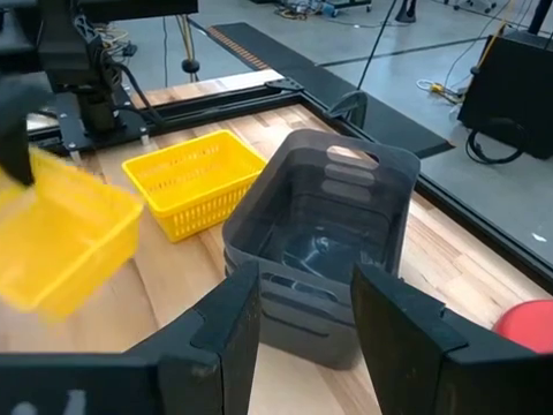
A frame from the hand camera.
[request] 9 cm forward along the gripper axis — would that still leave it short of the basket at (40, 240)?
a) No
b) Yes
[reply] b) Yes
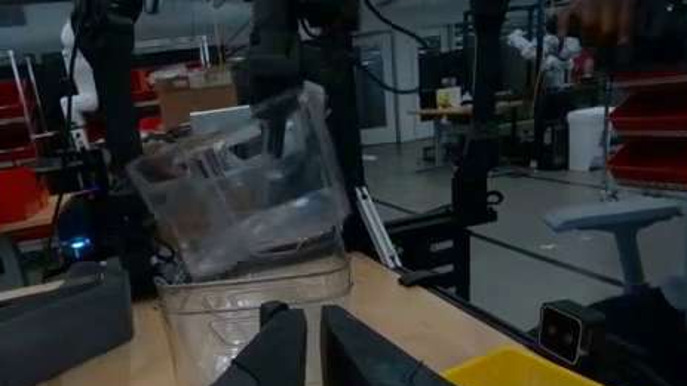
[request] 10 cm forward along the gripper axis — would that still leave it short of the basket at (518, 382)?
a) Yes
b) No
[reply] a) Yes
